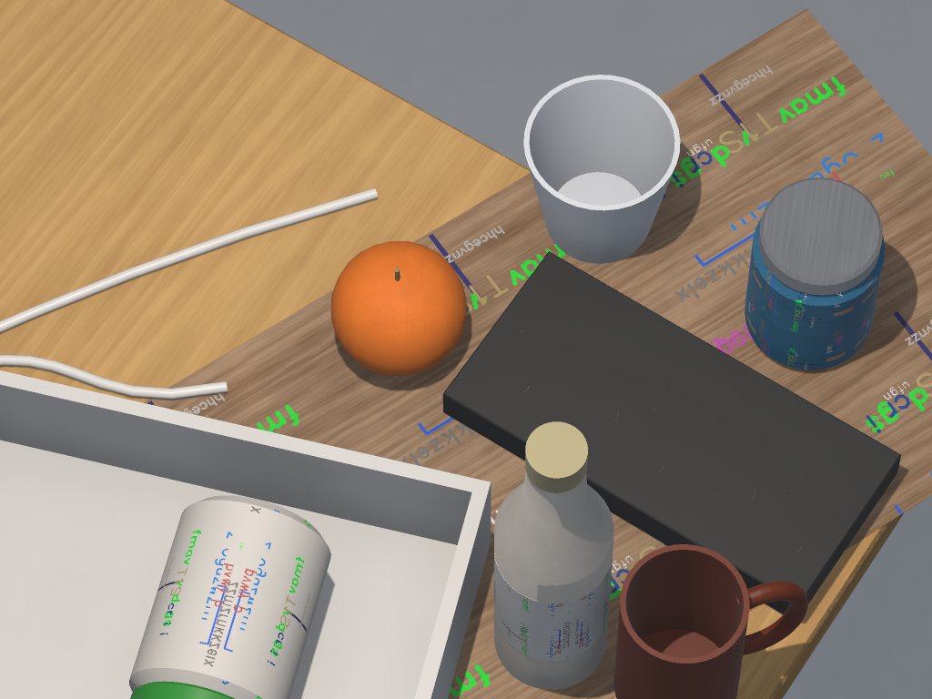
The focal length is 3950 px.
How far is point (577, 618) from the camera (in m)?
2.006
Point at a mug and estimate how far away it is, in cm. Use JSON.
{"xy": [693, 623], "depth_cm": 208.5}
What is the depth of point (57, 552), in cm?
212.0
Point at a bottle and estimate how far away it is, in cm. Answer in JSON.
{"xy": [552, 565], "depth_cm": 195.3}
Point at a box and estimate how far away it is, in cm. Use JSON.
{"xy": [674, 429], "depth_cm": 212.7}
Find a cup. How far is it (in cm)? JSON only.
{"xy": [601, 164], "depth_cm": 221.7}
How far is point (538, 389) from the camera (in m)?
2.138
